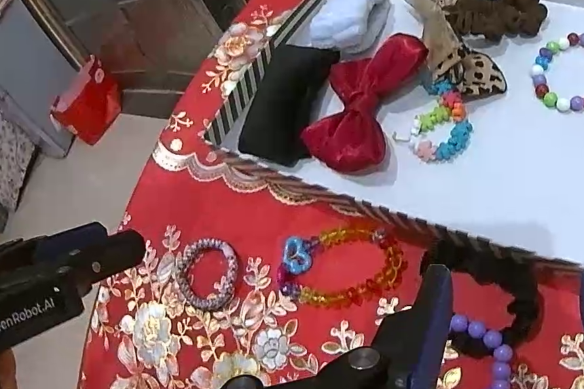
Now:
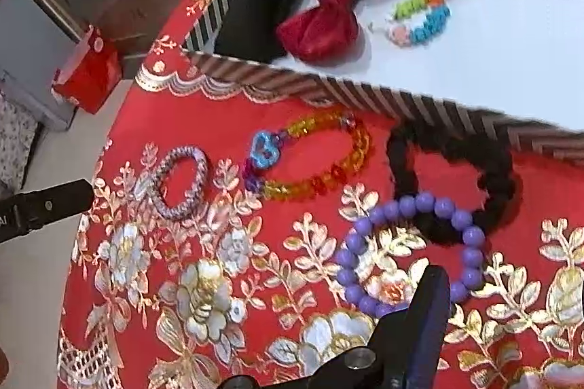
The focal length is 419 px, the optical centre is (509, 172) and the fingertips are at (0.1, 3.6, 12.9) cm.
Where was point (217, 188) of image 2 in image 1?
[248, 285]
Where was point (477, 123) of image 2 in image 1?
[506, 254]
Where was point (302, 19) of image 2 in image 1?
[327, 124]
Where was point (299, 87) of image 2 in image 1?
[328, 197]
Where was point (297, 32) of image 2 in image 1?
[323, 137]
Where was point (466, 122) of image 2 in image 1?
[496, 251]
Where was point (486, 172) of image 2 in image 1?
[515, 299]
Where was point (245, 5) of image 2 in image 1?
[268, 102]
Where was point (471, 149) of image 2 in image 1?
[499, 274]
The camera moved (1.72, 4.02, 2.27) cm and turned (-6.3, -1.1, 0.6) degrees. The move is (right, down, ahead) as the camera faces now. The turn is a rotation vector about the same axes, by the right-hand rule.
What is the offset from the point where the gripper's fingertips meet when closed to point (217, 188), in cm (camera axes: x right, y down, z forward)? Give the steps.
Match in image 1: (248, 285)
Lens distortion: too large to triangulate
Depth by eye ≈ 21.5 cm
Right of the camera ≈ -18.2 cm
Down from the camera ≈ 1.0 cm
Offset = (right, down, depth) - fingertips = (-18.2, 1.0, 21.5) - (0.1, 3.6, 12.9) = (-18.3, -2.6, 8.6) cm
Between the fingers? no
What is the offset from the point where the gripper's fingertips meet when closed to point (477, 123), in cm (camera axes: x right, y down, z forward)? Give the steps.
Match in image 1: (506, 254)
Lens distortion: small
Corrected for the turn = (506, 254) rotated by (6.3, 1.1, -0.6) degrees = (515, 207)
Shift in y = 207 - 123 = 84 px
Pixels from centre = 207 - 172 = 35 px
Depth = (focal length * move down - pixels from centre * move ahead) / shift = (419 * 4.02 - 35 * 2.27) / 84 = (1684.38 - 79.45) / 84 = 1604.93 / 84 = 19.1 cm
Right of the camera = (x - centre x) * depth / focal length = (477 - 509) * 19.1 / 419 = -1.5 cm
Down from the camera = (y - centre y) * depth / focal length = (123 - 172) * 19.1 / 419 = -2.2 cm
Offset = (right, down, depth) - fingertips = (-1.5, -2.2, 19.1) - (0.1, 3.6, 12.9) = (-1.6, -5.8, 6.2) cm
Between the fingers? no
